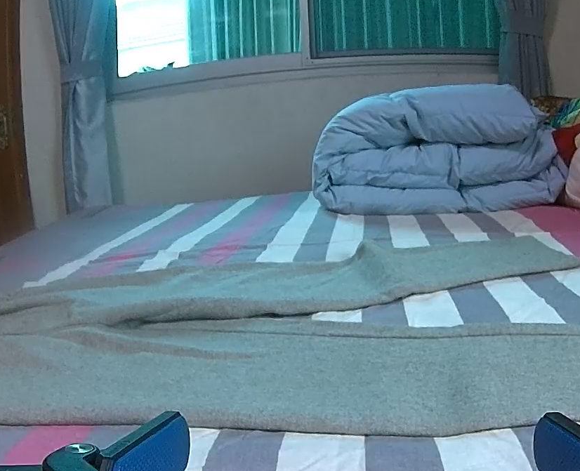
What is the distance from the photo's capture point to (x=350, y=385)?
0.402 meters

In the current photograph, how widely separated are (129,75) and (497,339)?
1.887 m

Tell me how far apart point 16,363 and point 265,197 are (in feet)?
3.455

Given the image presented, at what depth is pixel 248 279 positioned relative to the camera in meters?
0.692

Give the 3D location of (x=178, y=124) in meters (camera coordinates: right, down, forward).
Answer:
(-0.432, -0.427, 1.962)

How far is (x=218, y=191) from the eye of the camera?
1.988 metres

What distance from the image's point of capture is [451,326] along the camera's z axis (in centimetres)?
48.8

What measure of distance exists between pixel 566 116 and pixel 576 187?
0.608ft

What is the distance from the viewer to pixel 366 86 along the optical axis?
6.197 feet

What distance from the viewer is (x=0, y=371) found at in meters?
0.478

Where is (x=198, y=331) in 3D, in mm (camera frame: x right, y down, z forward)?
(-97, 98, 538)

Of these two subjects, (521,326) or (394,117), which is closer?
(521,326)

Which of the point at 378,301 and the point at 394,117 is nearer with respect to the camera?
the point at 378,301

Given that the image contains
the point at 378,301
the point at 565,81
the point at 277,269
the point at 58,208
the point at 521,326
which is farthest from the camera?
the point at 58,208

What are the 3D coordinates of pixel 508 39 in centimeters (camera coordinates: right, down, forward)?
(77.4, -74.6, 173.1)

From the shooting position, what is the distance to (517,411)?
32.6cm

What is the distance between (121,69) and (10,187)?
0.683m

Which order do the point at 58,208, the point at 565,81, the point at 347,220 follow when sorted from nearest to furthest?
the point at 347,220, the point at 565,81, the point at 58,208

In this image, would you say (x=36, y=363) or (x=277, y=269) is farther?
(x=277, y=269)

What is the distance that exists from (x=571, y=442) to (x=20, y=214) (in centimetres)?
233.2

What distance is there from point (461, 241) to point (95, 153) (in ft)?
5.064

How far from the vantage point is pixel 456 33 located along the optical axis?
189.1 centimetres

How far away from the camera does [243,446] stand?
0.329 meters
